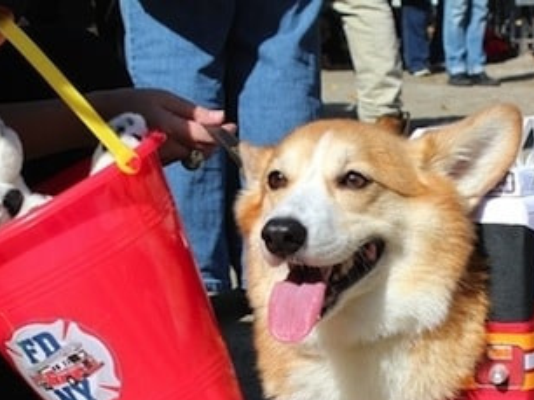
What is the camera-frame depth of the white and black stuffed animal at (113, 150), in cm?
267.6
